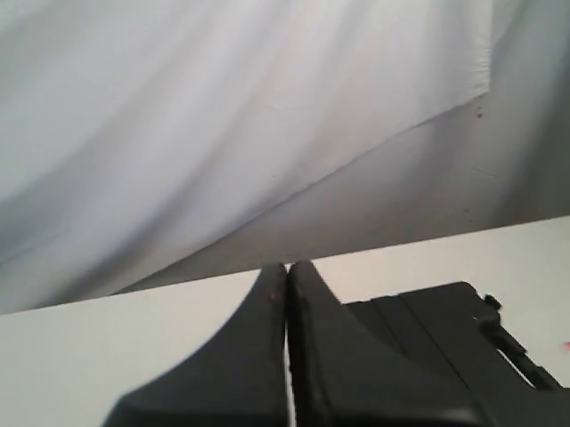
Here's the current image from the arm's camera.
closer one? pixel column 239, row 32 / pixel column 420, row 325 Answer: pixel column 420, row 325
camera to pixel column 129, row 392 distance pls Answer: approximately 533 millimetres
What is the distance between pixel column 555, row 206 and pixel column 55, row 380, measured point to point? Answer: approximately 1118 millimetres
